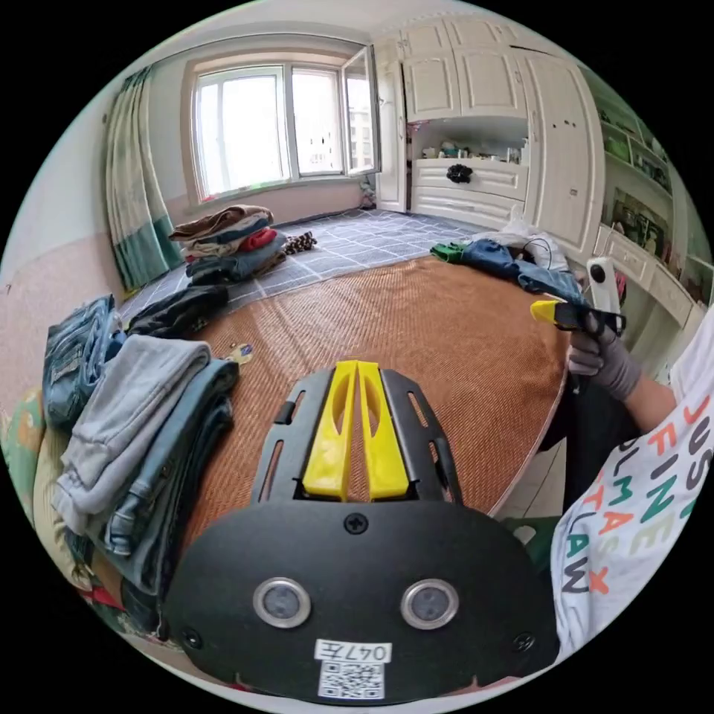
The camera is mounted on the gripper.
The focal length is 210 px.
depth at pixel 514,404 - 29.5 cm
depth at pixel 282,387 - 32.7 cm
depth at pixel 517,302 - 56.1 cm
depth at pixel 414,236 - 121.3 cm
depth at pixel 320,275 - 69.9 cm
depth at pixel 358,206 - 211.7 cm
